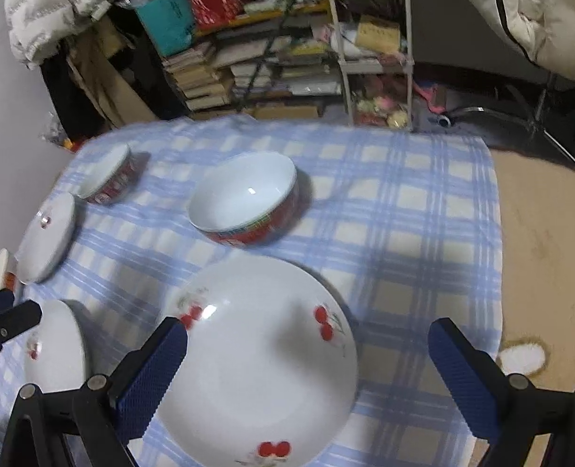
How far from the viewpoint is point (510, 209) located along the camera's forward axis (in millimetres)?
232

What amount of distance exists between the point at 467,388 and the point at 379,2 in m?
0.967

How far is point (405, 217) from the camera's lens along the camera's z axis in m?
0.257

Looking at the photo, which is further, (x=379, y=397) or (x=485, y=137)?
(x=485, y=137)

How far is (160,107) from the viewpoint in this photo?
43.78 inches

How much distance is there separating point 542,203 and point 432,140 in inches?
6.20

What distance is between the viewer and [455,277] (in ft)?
0.697

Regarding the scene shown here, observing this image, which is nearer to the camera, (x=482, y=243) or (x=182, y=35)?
(x=482, y=243)

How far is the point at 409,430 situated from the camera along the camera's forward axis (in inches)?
6.45

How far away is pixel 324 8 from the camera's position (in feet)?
2.163

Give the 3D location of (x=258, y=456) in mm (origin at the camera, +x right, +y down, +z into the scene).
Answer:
(-26, 171, 175)

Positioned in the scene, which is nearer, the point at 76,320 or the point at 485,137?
the point at 76,320

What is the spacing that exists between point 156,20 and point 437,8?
996mm

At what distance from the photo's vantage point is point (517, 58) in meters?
0.710

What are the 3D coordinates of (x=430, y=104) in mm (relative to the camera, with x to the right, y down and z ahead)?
(506, -468, 883)

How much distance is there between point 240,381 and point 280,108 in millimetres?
1007

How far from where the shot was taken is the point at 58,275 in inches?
14.04

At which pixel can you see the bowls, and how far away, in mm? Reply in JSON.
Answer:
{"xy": [245, 198], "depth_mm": 324}
